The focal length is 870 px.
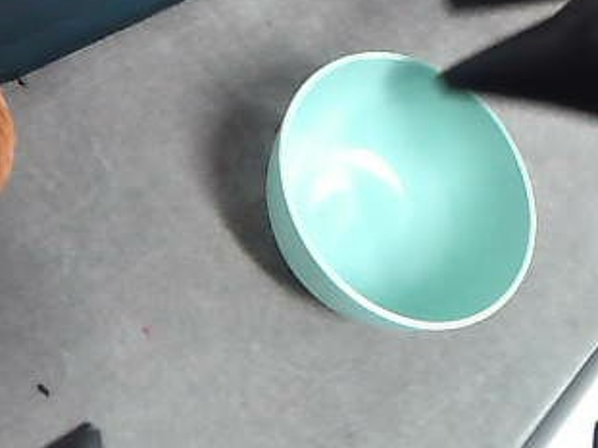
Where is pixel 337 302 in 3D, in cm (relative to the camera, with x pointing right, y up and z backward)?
(1.5, -3.1, -33.6)

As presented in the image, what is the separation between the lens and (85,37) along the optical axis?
36.9 cm

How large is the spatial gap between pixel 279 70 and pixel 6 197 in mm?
140

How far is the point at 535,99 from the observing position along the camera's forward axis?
1.167 ft

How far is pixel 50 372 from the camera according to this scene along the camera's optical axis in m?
0.322

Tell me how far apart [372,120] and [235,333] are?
11.7cm

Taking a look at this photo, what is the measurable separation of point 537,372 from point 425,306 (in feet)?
0.281

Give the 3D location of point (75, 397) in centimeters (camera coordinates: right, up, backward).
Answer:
(-8.1, -6.3, -32.3)

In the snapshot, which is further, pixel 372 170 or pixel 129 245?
pixel 372 170

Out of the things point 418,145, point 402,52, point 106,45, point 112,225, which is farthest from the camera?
point 402,52

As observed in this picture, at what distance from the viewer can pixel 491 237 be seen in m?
0.382

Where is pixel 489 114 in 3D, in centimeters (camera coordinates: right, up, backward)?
(8.5, 4.9, -38.5)

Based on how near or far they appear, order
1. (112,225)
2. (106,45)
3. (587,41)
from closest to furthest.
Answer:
1. (587,41)
2. (112,225)
3. (106,45)

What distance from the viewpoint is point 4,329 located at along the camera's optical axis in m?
0.321

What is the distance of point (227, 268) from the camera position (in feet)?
1.200

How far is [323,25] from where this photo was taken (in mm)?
432

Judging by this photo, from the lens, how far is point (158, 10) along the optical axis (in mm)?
394

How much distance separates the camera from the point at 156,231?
0.358 meters

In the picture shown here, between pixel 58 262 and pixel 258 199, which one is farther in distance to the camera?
pixel 258 199

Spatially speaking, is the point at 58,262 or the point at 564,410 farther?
the point at 564,410

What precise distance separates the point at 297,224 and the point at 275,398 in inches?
3.08

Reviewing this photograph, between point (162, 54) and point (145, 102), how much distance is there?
0.026 m

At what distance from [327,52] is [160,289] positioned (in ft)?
0.497
